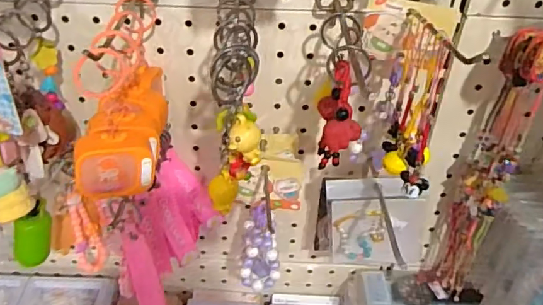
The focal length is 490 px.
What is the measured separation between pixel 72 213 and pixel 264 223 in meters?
0.179

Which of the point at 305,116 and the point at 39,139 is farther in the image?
the point at 305,116

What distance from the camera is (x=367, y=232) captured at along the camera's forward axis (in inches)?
18.00

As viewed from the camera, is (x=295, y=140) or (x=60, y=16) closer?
(x=60, y=16)

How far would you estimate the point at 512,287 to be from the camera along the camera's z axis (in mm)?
437

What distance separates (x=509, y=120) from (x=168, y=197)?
28.9 cm

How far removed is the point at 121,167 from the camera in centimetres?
30.4

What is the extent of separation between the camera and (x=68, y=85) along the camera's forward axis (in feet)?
1.367

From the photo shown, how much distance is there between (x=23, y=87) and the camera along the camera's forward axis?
344 millimetres

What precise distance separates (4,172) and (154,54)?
0.492ft

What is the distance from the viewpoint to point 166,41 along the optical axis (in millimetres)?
395

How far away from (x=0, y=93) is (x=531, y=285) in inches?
16.75

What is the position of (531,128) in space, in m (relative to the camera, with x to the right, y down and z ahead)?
(0.230, -0.023, 0.444)

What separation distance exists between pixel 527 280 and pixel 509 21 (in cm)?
21.4

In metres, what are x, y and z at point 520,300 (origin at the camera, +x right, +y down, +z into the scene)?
(0.211, 0.125, 0.432)

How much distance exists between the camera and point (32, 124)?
1.112ft

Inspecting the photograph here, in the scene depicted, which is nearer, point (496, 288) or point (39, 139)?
point (39, 139)

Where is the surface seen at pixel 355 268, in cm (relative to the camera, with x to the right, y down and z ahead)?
(9.4, 13.1, 56.5)

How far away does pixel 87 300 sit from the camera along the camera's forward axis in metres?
0.533

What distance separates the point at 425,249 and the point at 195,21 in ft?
1.162

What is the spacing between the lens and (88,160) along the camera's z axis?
0.970 ft
